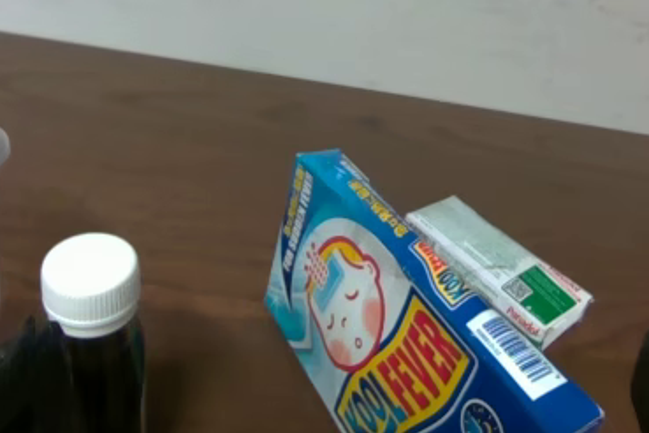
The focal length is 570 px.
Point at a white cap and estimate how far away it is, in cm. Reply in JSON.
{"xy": [92, 270], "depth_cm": 17.9}
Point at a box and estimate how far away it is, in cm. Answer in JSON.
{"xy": [454, 405], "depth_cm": 20.6}
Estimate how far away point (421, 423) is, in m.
0.222
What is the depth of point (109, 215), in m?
0.372
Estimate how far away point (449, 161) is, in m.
0.522
